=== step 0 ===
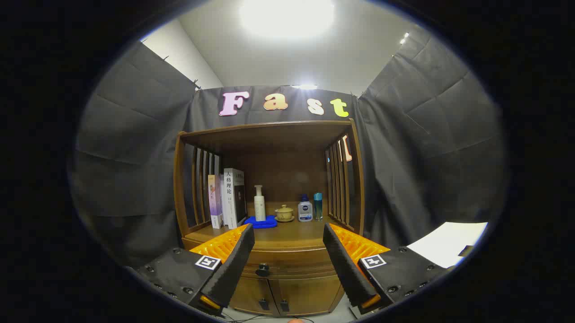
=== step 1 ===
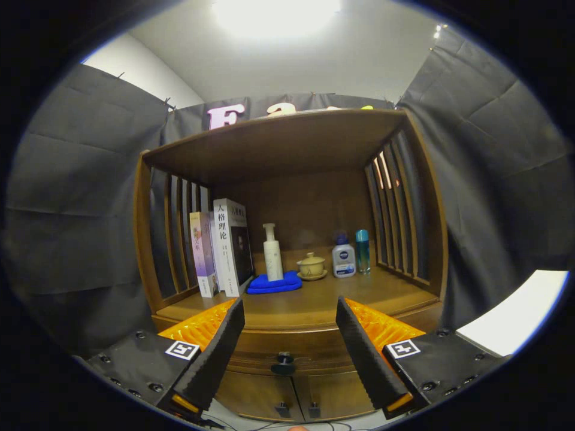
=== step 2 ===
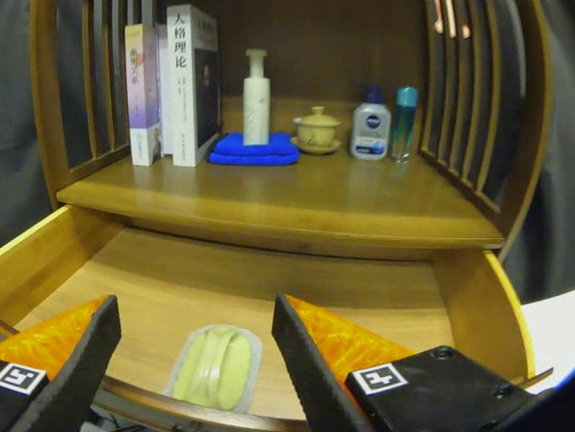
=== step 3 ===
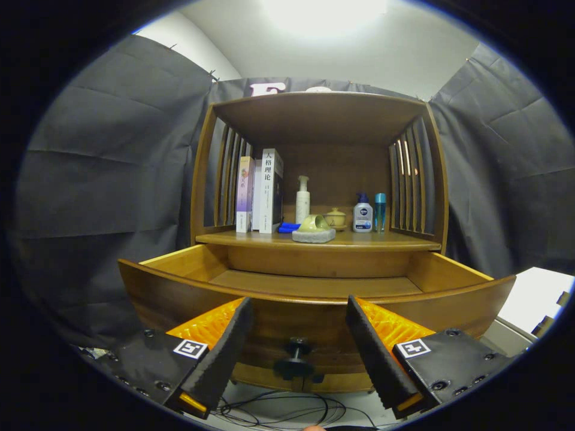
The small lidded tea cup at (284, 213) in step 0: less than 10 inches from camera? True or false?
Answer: False
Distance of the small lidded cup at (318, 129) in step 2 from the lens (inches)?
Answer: 19.1
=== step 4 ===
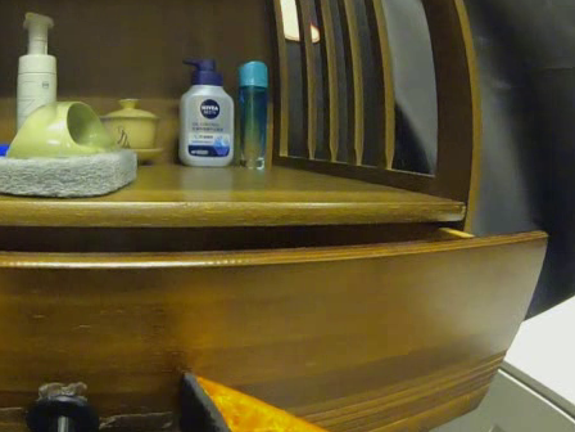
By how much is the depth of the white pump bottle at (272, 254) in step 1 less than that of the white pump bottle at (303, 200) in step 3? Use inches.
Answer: 3.7
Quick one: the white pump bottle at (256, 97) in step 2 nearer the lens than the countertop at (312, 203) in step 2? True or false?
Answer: False
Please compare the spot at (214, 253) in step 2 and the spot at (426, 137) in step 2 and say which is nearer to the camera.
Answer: spot at (214, 253) in step 2
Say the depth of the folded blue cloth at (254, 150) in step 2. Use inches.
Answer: 17.5
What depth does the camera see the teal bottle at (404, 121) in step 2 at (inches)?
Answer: 19.0
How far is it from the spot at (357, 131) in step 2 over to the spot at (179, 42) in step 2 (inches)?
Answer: 12.4
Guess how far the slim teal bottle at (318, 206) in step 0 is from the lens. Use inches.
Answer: 23.5
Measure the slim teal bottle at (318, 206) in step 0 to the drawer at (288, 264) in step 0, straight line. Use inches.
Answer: 13.0
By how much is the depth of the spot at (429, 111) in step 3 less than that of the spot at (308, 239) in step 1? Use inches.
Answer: 11.8
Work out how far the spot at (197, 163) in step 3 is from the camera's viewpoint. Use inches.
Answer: 15.6
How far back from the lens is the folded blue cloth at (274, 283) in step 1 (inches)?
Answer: 17.4
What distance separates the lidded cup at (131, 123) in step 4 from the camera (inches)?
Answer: 16.1
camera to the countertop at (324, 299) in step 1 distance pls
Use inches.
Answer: 14.0
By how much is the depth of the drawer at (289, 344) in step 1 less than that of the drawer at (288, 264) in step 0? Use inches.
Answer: 2.8
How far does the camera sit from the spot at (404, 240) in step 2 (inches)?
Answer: 11.3
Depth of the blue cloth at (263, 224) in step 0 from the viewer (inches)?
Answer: 20.1
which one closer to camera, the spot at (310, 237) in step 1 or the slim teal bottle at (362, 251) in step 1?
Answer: slim teal bottle at (362, 251) in step 1
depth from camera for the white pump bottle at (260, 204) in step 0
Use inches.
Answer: 22.5
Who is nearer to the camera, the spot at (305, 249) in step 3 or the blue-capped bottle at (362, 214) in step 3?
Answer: spot at (305, 249) in step 3
